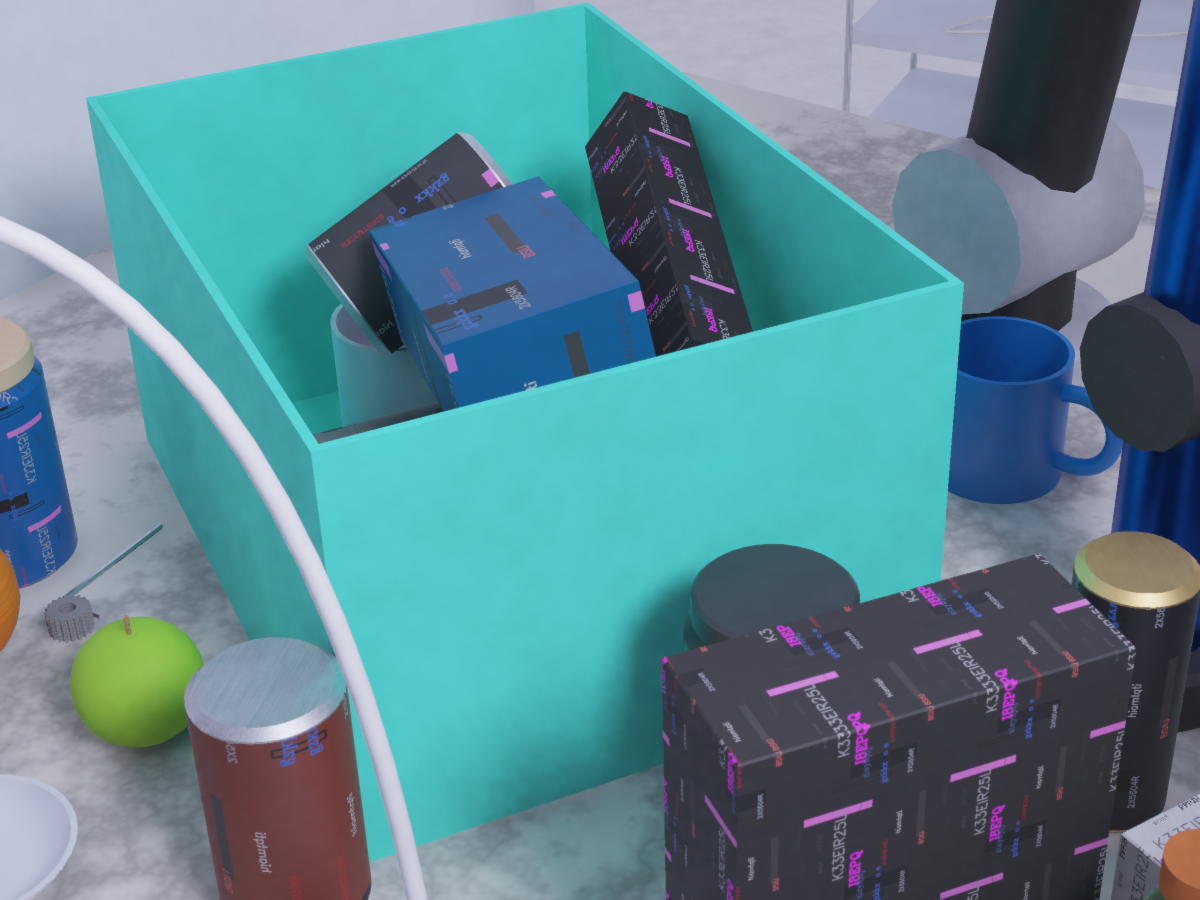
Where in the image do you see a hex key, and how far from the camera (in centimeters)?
[112, 564], 109.5 centimeters

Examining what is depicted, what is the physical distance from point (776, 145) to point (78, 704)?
1.435 feet

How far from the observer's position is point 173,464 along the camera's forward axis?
1.13 metres

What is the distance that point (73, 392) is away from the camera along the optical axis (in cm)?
125.5

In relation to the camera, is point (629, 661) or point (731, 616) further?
point (629, 661)

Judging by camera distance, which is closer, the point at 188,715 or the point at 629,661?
the point at 188,715

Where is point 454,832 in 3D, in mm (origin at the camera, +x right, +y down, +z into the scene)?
(-66, 174, 912)

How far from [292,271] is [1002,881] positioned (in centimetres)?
62.2

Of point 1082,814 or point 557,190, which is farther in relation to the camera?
point 557,190

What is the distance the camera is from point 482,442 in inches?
31.94

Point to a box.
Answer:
(665, 224)

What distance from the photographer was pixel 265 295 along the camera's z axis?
1187 mm

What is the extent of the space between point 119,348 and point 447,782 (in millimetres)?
520

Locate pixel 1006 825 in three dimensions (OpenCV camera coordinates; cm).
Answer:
(14.5, 13.4, 71.4)

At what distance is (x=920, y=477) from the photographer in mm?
927

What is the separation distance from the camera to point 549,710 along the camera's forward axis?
900mm

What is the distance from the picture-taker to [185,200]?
1.14 metres

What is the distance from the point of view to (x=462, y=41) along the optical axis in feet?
3.81

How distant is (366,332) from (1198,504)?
1.417 feet
